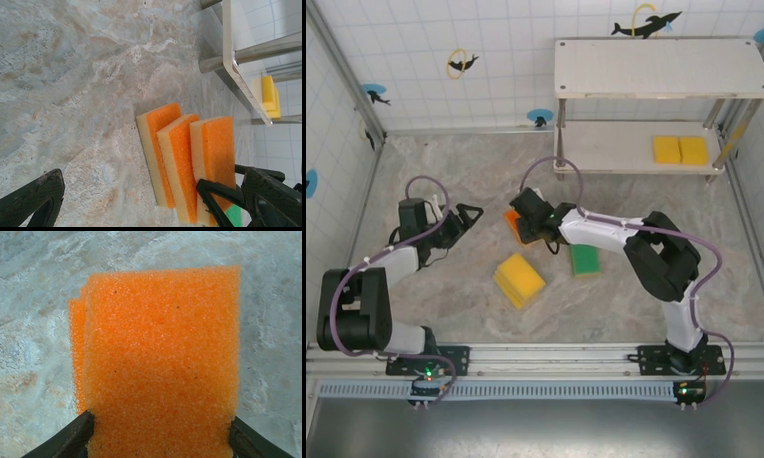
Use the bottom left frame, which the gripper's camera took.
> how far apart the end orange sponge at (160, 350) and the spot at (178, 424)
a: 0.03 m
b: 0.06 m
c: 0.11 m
a
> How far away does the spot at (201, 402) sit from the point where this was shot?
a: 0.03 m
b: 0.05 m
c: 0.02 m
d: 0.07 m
d
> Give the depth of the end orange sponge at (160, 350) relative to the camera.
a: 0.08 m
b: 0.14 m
a
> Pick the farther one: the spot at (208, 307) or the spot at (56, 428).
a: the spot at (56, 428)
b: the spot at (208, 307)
a
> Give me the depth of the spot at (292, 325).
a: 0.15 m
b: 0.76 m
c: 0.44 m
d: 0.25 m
a
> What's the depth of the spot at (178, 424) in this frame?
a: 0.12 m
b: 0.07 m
b
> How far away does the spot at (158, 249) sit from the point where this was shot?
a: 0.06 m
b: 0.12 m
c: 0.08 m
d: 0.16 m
d
